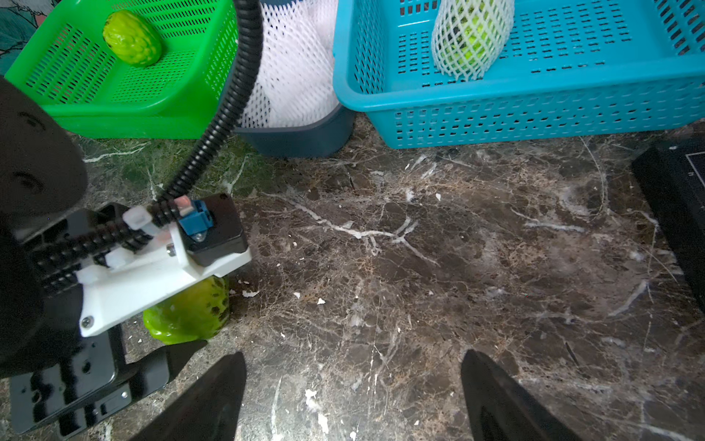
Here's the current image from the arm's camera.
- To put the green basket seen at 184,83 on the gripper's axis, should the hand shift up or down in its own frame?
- up
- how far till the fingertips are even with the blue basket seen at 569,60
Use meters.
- 0.273 m
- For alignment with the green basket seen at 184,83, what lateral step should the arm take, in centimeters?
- 18.2 cm to the left
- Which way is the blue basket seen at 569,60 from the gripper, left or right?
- right
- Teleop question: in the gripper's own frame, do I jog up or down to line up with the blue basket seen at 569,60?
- up
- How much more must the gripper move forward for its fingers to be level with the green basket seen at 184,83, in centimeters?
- 24.2 cm
